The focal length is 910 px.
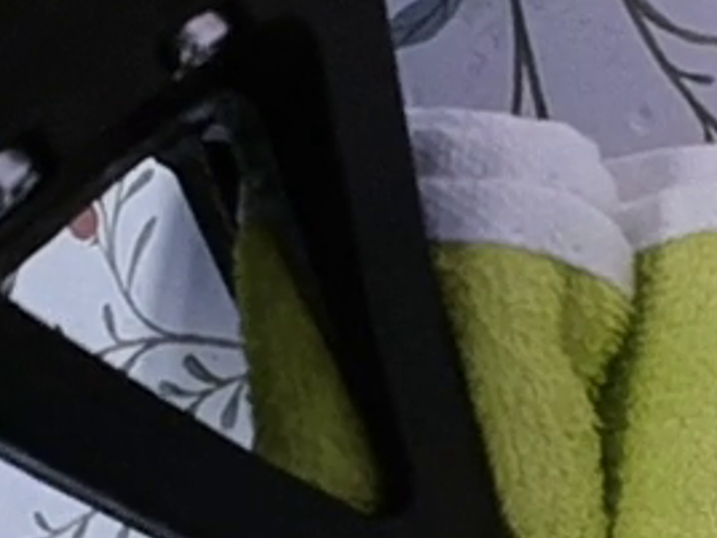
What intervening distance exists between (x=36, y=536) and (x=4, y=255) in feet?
0.343

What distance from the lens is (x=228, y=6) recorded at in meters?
0.076

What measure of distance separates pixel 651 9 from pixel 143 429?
0.097 meters

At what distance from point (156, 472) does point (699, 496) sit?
5.7 cm

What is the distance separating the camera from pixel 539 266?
3.76 inches

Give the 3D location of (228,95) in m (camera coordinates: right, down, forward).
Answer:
(-0.013, -0.017, 0.088)

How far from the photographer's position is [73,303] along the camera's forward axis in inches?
6.44

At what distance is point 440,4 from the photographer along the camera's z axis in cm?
14.5

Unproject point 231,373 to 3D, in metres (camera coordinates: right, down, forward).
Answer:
(-0.020, 0.016, 0.142)

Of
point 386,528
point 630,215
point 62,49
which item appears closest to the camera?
point 62,49

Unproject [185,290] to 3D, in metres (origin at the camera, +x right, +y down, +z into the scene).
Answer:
(-0.029, 0.003, 0.151)

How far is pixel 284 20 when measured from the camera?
7.8 cm

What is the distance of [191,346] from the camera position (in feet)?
0.484

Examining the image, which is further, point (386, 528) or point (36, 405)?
point (386, 528)

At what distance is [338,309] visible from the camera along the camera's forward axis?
9.0cm

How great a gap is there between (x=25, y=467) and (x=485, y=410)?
0.156 ft

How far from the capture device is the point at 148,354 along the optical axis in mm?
151

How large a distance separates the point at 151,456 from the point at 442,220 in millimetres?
42

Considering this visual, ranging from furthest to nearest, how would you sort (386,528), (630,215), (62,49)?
(630,215)
(386,528)
(62,49)

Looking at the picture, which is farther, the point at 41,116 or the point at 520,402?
the point at 520,402

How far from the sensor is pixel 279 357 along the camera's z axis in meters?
0.096

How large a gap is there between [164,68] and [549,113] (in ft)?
0.231

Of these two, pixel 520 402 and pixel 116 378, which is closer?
pixel 116 378
